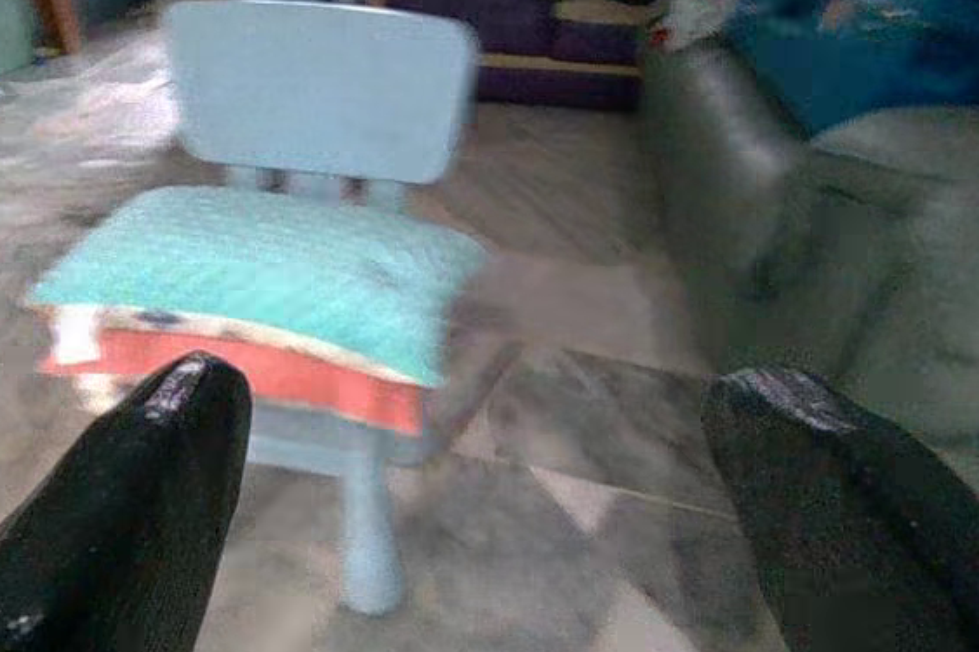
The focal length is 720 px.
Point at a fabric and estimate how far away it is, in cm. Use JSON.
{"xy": [359, 280], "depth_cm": 72.9}
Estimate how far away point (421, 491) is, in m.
1.103
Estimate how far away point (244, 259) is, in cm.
74.4
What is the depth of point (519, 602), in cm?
96.0
